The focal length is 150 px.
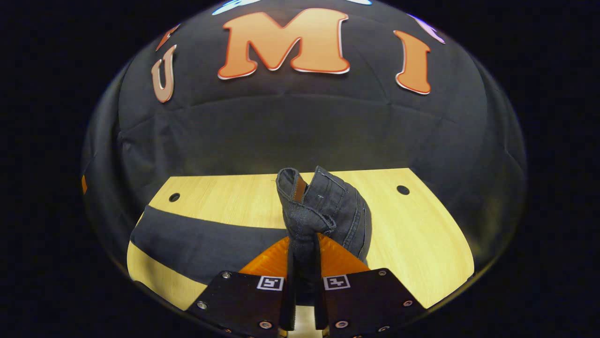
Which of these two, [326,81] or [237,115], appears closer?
[326,81]

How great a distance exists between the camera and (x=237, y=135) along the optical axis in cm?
45.8

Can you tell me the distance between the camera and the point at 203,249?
0.855 feet

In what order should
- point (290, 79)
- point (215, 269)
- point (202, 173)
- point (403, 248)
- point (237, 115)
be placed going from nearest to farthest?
point (215, 269) → point (403, 248) → point (290, 79) → point (237, 115) → point (202, 173)

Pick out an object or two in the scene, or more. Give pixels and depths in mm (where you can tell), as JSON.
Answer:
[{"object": "tabletop", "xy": [174, 197], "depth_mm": 449}, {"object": "wooden table", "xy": [422, 234]}, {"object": "waist", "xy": [323, 202]}]

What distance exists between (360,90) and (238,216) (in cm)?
54.3

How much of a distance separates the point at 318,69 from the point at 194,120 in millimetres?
450

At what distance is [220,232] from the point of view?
0.312m

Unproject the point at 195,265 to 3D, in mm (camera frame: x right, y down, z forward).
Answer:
(-240, 239, 215)

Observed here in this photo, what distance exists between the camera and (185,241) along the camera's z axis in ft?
0.875

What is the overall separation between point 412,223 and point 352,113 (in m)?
0.416

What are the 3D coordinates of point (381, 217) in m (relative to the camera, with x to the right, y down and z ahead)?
(0.232, 0.144, 0.370)

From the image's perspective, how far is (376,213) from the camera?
38.3cm

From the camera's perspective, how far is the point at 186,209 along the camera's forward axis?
0.399 metres

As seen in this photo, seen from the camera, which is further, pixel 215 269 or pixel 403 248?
pixel 403 248

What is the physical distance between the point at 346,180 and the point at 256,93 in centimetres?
43.7

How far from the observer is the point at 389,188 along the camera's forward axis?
18.55 inches

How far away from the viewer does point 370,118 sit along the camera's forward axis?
1.347ft
